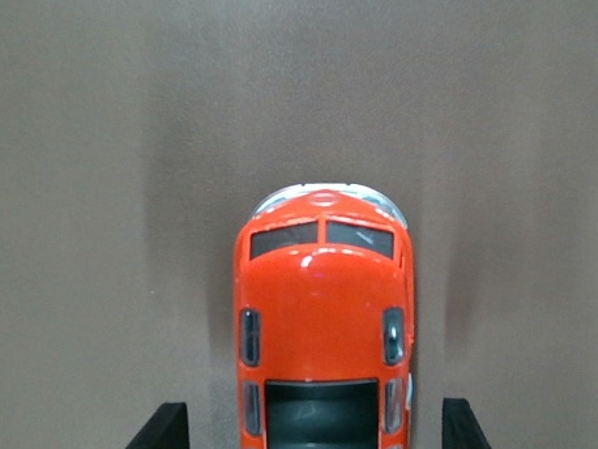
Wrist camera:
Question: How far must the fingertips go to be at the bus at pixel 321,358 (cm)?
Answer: about 5.5 centimetres

